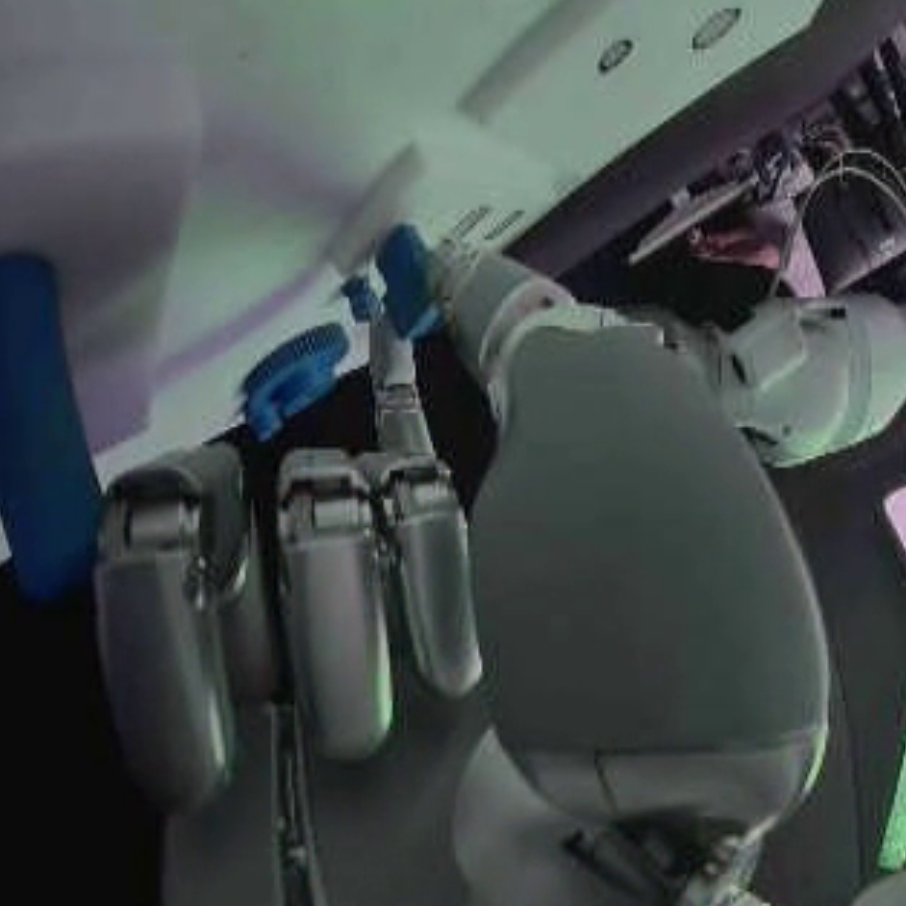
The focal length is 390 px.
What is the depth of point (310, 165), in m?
0.09
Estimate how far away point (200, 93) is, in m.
0.05
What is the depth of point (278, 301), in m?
0.14
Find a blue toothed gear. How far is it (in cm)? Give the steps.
Location: (298, 370)
Edges: (247, 415), (345, 334)
Size in pixels = sqrt((345 - 247)**2 + (415 - 334)**2) = 127 px
Real size ~ 6.4 cm
Distance = focal length * real size / size in pixels = 390 * 6.4 / 127 = 19.7 cm
